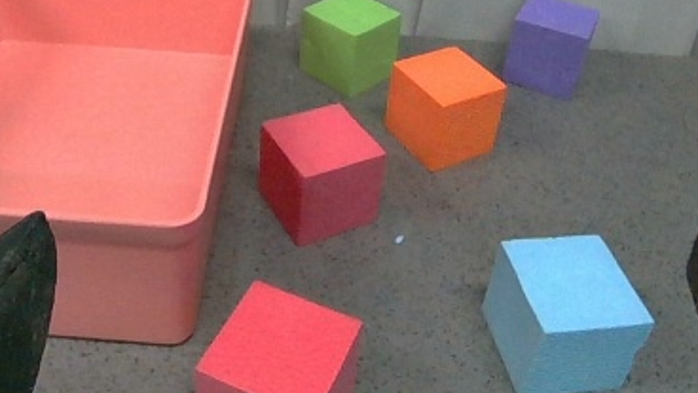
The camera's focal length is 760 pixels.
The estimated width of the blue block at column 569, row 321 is 0.085 m.
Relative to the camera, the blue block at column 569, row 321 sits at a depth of 0.378 m.
